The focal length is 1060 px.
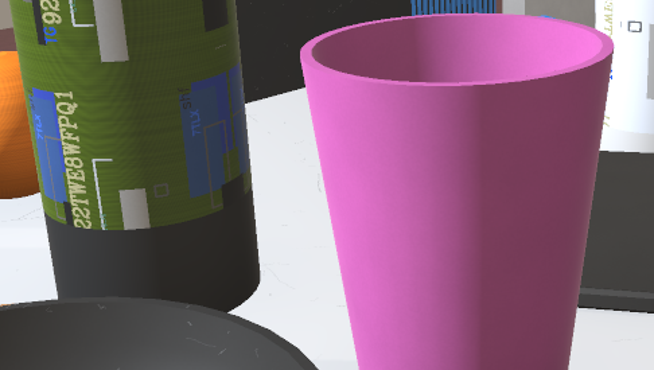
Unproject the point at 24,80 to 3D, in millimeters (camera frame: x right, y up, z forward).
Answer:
(-102, 36, 371)

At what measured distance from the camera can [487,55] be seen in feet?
1.04

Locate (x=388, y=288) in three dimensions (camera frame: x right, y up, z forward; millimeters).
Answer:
(16, -27, 276)

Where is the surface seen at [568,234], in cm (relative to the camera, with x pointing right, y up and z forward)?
(6.3, -1.3, 27.2)

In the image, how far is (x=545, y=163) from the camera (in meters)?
0.26

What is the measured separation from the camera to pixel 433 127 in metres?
0.25

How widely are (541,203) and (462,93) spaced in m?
0.04

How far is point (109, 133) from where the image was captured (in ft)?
1.17

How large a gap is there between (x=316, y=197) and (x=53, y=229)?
145mm

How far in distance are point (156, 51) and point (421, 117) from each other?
13.1 centimetres

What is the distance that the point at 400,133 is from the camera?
25.2cm

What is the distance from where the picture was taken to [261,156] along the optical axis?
0.56 m

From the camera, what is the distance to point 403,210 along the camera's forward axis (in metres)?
0.26

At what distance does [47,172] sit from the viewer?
1.232 feet

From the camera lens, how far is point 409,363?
0.929 feet
